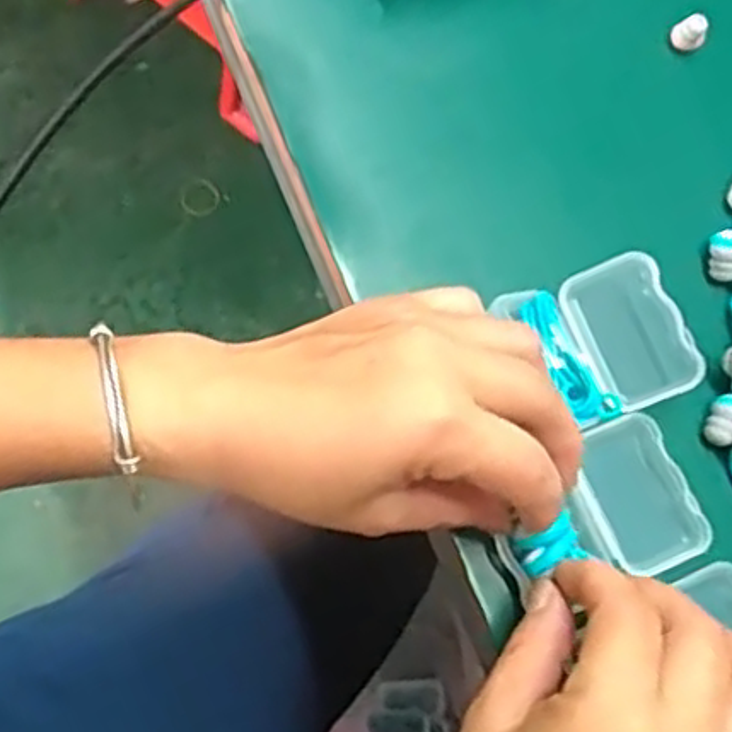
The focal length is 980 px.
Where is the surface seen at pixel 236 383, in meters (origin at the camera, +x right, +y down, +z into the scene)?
(-0.041, 0.005, 0.305)

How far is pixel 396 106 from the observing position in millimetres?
404

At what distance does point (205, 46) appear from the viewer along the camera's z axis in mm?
1183

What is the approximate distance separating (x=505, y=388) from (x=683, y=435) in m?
0.11

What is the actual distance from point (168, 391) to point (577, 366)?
0.525 ft

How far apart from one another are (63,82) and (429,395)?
0.99m

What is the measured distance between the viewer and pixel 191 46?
1.18 metres

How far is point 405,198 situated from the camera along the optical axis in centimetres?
39.4

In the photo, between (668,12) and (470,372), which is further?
(668,12)

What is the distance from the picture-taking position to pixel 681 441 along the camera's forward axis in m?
0.40

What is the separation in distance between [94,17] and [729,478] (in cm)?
103.2

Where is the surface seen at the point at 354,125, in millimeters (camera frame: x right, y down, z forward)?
(-6, -97, 399)

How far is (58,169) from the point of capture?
1.13 meters

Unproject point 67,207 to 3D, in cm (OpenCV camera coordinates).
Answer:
(-34.8, -18.6, 110.9)

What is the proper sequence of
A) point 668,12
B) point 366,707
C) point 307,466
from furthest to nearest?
point 366,707
point 668,12
point 307,466

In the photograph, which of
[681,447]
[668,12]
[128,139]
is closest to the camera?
[681,447]

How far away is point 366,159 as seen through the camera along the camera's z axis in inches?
15.58

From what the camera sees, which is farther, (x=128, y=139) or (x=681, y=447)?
(x=128, y=139)

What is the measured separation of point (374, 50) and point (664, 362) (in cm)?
17.1

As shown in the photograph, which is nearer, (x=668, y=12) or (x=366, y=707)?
(x=668, y=12)

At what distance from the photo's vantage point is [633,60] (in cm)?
43.9

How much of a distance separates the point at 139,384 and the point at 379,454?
0.262 feet

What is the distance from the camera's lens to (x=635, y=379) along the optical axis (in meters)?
0.39
